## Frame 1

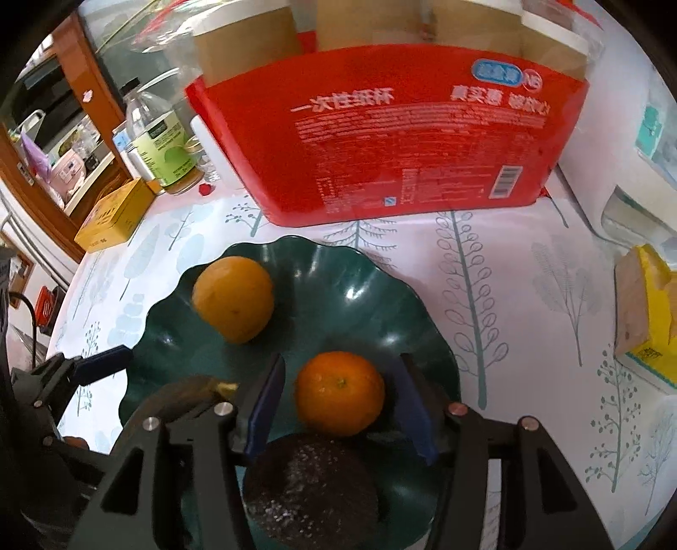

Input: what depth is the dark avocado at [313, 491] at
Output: Roughly 7.3 cm.
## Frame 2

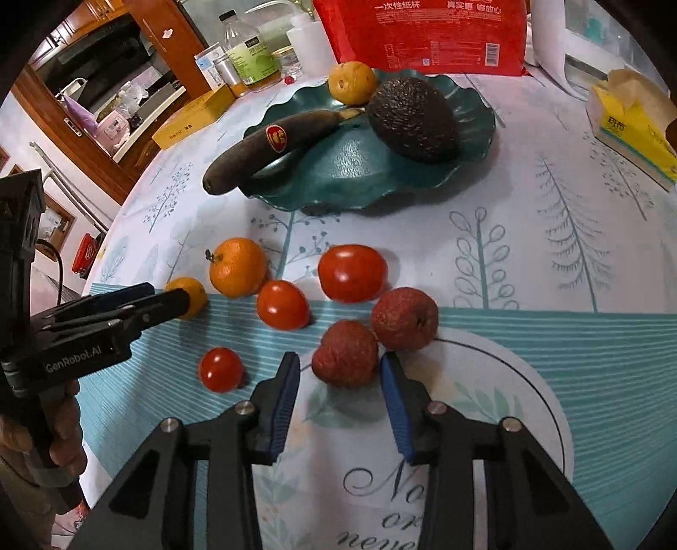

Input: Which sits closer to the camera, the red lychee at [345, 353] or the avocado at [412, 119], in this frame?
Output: The red lychee, it seems.
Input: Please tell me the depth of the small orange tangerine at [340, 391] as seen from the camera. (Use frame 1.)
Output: That's 11.0 cm.
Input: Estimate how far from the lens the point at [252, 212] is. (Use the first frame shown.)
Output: About 24.7 cm from the camera.
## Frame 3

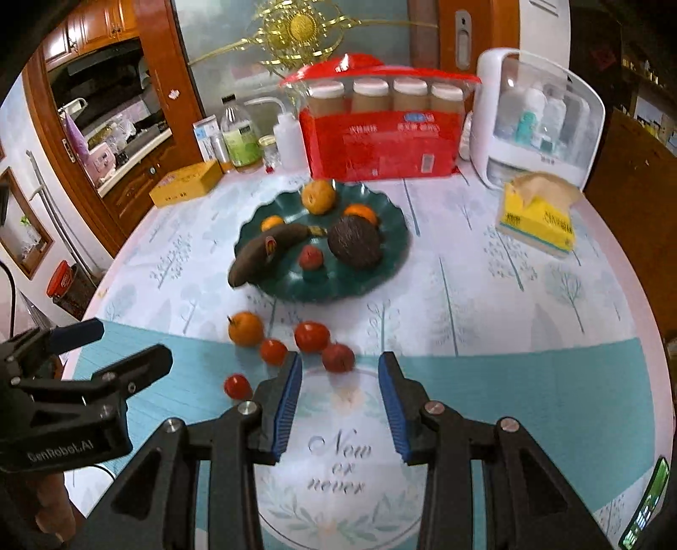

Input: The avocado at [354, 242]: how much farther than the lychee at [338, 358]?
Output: Looks like 5.3 cm.
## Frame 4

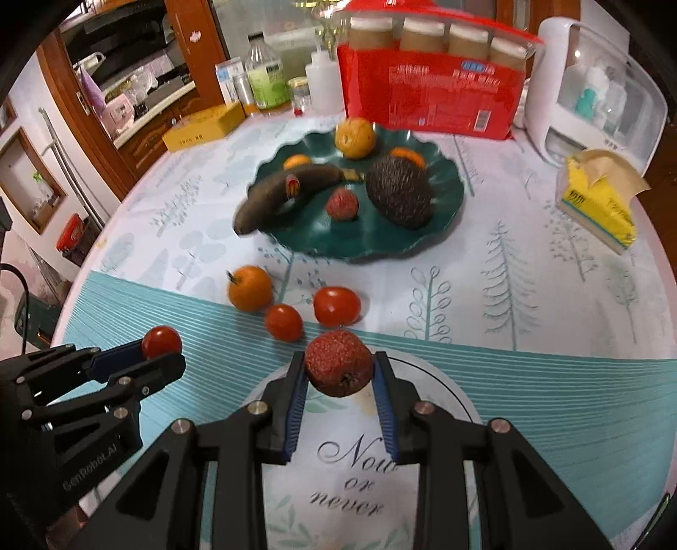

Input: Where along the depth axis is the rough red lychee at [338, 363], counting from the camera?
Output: It's roughly 10.9 cm from the lens.
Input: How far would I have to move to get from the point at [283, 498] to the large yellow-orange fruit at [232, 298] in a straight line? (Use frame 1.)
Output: Approximately 10.3 cm.
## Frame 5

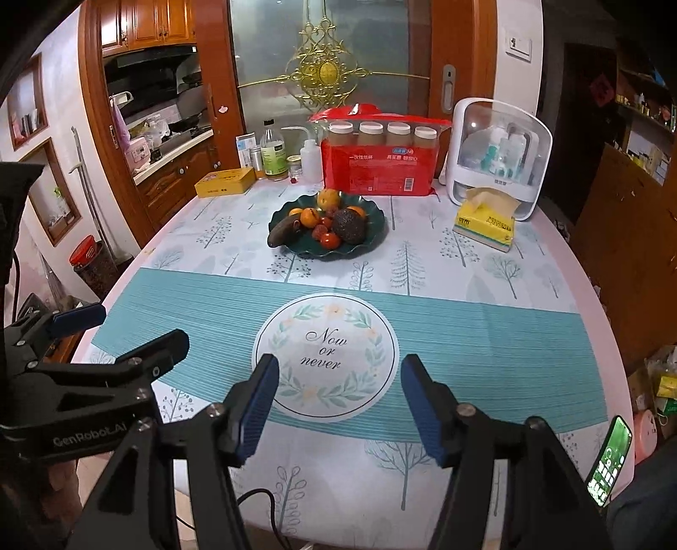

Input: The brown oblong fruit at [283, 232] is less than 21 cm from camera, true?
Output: nope
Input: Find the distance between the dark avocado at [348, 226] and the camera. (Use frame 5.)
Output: I'd estimate 45.8 cm.
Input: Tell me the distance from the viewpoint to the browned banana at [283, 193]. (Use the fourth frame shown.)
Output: Its depth is about 22.9 cm.
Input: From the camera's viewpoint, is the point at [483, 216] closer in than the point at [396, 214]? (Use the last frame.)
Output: yep
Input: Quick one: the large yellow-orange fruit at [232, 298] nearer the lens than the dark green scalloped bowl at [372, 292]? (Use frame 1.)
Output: yep
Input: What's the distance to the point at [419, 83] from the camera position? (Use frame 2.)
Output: 12.6 cm from the camera.
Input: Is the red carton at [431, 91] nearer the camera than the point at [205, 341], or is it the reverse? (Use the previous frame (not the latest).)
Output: The point at [205, 341], it seems.
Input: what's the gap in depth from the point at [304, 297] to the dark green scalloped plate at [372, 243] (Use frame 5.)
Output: That's about 8.7 cm.
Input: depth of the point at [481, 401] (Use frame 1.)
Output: Roughly 13.0 cm.
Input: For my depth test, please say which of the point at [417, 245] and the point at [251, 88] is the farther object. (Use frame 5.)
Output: I think the point at [251, 88].
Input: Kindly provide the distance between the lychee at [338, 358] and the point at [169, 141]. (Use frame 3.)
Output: approx 181.9 cm
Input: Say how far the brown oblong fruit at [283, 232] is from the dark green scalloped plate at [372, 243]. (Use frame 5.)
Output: About 17.2 cm apart.
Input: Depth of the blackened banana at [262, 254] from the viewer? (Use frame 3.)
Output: Roughly 30.1 cm.
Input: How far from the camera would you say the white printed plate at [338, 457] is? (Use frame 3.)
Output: That's 20.1 cm.
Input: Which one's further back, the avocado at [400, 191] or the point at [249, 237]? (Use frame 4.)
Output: The point at [249, 237] is further away.
